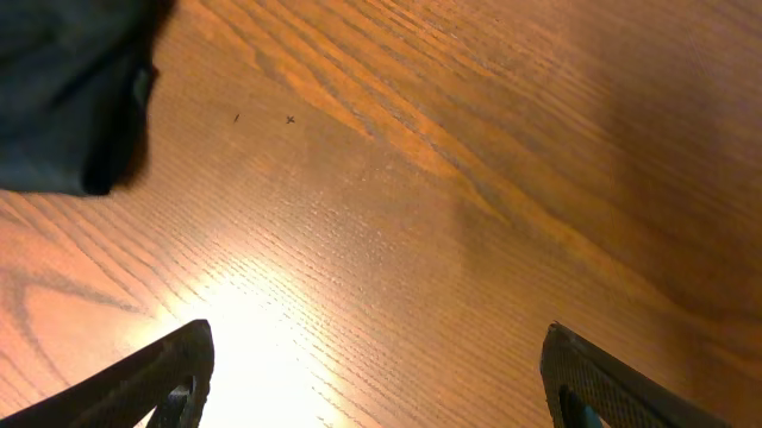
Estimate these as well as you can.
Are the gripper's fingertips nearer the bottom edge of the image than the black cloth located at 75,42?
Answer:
yes
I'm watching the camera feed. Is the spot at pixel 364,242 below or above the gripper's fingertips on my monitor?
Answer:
above
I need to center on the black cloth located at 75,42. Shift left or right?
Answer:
left
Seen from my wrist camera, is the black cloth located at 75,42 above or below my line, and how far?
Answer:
up: 68 millimeters
